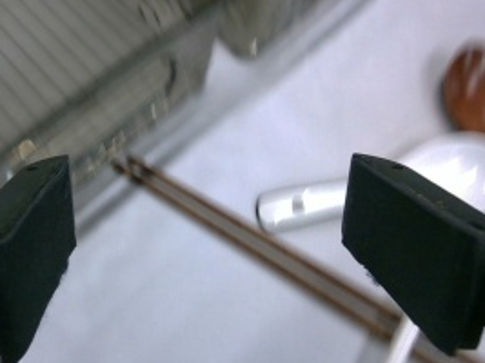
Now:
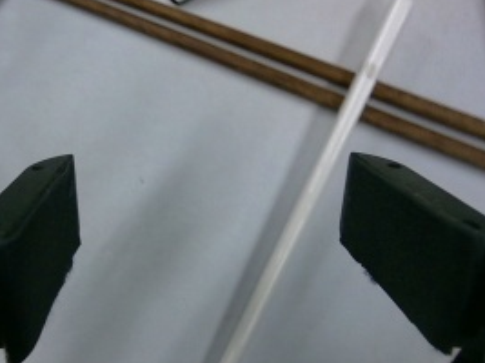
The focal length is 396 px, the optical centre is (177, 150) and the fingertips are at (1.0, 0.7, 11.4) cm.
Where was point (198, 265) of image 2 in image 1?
out of view
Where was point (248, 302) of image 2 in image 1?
out of view
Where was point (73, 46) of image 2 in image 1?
[177, 247]
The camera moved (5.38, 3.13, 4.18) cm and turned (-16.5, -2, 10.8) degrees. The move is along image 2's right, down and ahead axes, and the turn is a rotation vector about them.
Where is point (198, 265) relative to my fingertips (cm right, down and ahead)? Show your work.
In image 1: out of view, so can't triangulate
Estimated depth ≈ 15.3 cm
Right of the camera = (x − centre x) × depth ÷ focal length = (198 − 177) × 15.3 ÷ 396 = 0.8 cm
Down from the camera = (y − centre y) × depth ÷ focal length = (265 − 150) × 15.3 ÷ 396 = 4.4 cm
From the fingertips = (right, down, depth) − fingertips = (0.8, 4.4, 15.3) − (1.0, 0.7, 11.4) = (-0.2, 3.7, 3.9) cm
If I closed now, would that point be between the fingertips? no
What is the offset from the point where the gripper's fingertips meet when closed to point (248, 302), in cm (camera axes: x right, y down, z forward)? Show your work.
In image 1: out of view, so can't triangulate
Estimated depth ≈ 15.1 cm
Right of the camera = (x − centre x) × depth ÷ focal length = (248 − 177) × 15.1 ÷ 396 = 2.7 cm
Down from the camera = (y − centre y) × depth ÷ focal length = (302 − 150) × 15.1 ÷ 396 = 5.8 cm
From the fingertips = (right, down, depth) − fingertips = (2.7, 5.8, 15.1) − (1.0, 0.7, 11.4) = (1.7, 5.1, 3.7) cm
If I closed now, would that point be between the fingertips? no
